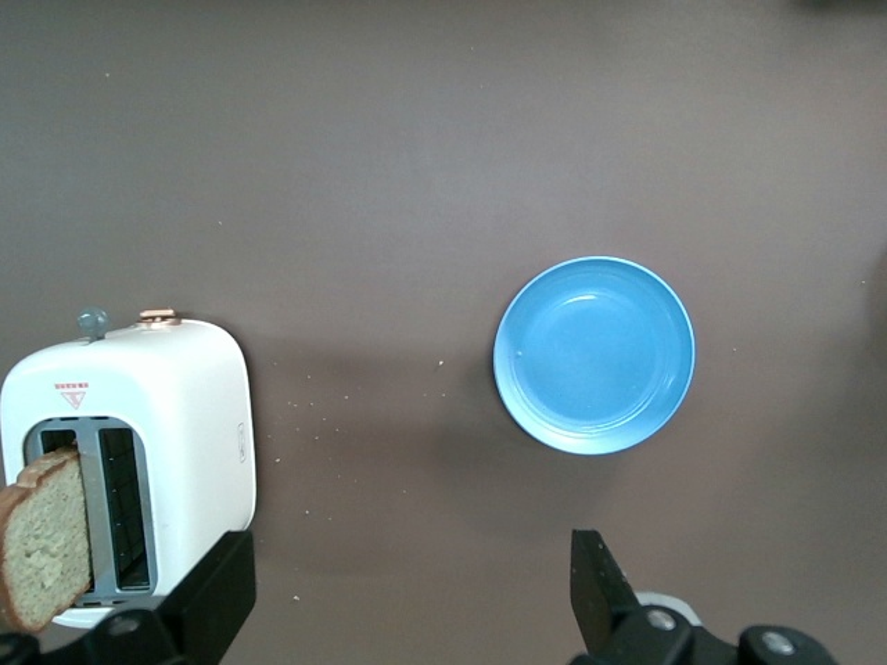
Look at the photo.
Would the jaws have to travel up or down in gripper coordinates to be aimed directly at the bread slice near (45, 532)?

down

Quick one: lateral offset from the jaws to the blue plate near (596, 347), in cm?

right by 16.0 cm

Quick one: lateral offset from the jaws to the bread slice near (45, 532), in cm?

left by 26.4 cm

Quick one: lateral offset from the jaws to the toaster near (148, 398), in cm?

left by 20.6 cm

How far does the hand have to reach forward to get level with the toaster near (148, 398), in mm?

220 mm

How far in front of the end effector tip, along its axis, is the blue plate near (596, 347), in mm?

384 mm

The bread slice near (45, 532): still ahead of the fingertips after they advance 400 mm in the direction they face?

no

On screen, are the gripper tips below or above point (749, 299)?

below

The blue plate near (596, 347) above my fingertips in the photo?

yes

